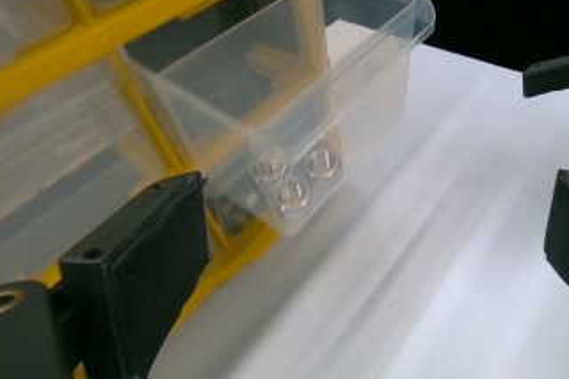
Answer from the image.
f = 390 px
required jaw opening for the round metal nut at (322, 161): 16 millimeters.
